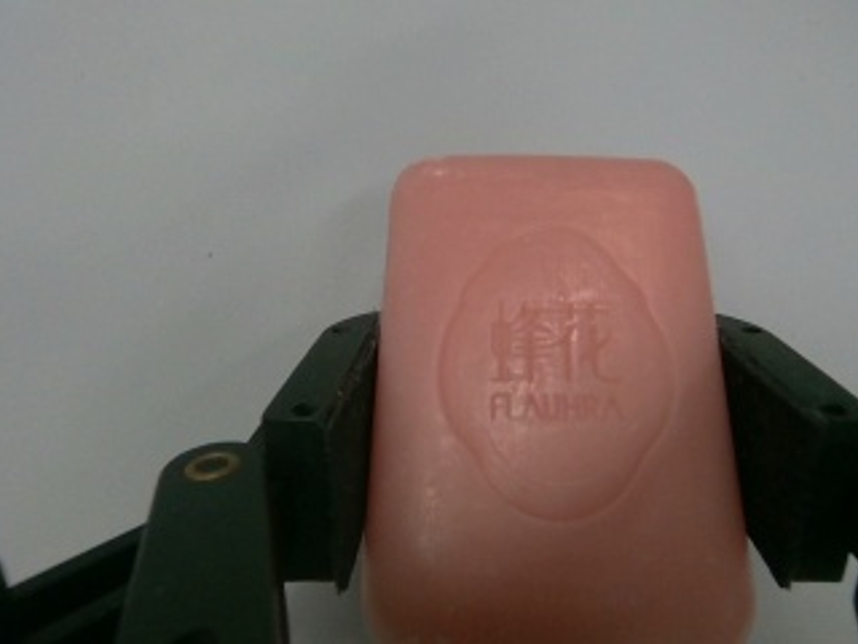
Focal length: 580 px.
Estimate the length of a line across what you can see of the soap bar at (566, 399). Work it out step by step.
Real size ≈ 4.7 cm
Edge pixels: (376, 399), (722, 399)
Apparent size = 722 − 376 = 346 px
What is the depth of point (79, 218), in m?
0.122
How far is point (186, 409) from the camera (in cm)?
10.8
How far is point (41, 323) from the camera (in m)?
0.114
